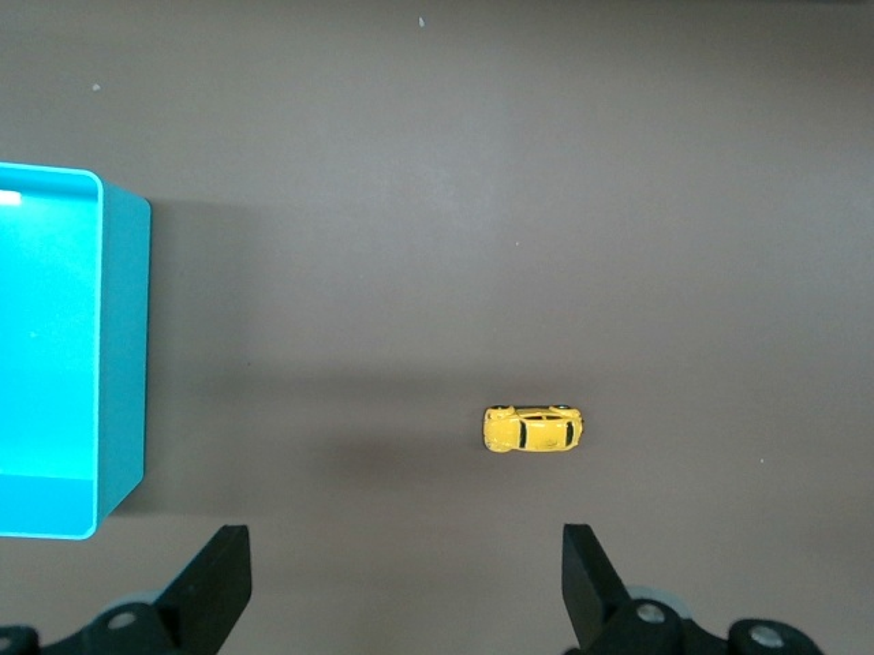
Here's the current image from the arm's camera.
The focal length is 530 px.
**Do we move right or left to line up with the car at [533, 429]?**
right

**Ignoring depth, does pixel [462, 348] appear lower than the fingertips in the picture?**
no

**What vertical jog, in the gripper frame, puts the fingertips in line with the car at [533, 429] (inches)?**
down by 2.7

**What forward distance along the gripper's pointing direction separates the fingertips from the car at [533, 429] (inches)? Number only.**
14.7

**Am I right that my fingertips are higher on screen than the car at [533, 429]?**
no

